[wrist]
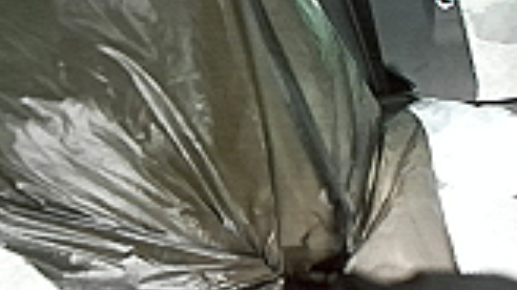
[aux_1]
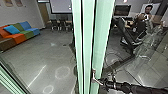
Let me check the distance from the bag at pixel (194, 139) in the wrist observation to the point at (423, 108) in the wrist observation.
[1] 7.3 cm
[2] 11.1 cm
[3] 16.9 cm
[3]
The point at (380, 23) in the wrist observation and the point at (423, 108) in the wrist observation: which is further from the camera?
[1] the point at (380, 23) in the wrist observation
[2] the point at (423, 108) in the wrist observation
[1]
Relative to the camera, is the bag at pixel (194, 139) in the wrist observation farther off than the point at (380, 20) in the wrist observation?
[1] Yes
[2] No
[2]
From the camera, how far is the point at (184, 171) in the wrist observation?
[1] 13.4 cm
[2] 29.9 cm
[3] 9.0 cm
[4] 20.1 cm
[1]
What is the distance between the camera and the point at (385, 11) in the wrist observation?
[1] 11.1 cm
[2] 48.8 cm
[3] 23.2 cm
[2]
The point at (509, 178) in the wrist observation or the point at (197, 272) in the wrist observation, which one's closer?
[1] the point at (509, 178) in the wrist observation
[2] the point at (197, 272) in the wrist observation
[2]
